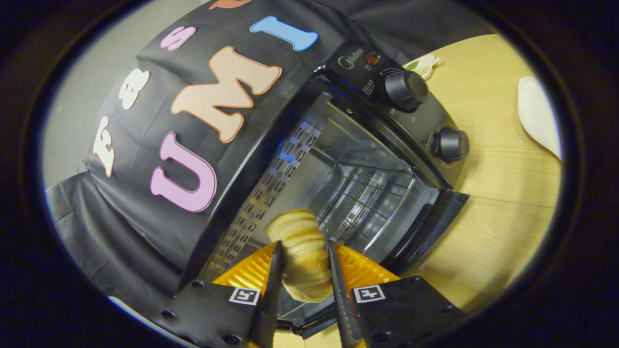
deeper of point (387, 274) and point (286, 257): point (286, 257)
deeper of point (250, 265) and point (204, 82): point (204, 82)
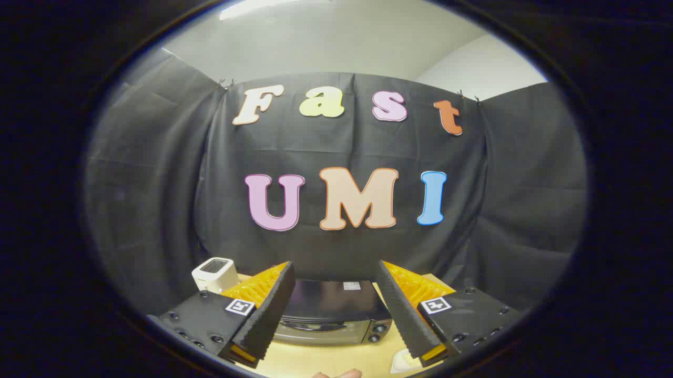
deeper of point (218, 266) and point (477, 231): point (477, 231)
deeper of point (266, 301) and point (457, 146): point (457, 146)
